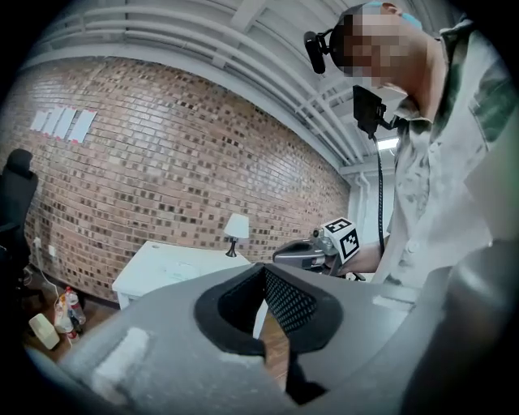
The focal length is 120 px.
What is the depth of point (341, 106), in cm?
122.5
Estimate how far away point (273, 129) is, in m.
1.31
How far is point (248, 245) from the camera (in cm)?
119.1
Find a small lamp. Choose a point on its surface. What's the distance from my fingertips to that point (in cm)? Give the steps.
Where the fingertips would meet: at (268, 262), depth ≈ 11.0 cm
Small lamp: at (237, 228), depth ≈ 93.9 cm
Forward = object depth - fingertip depth = 93.9 - 11.0 = 82.9 cm
Right of the fingertips ≈ -18.3 cm
Down from the fingertips ≈ 11.9 cm
Total distance = √(forward² + right² + down²) = √(82.9² + (-18.3)² + 11.9²) = 85.7 cm
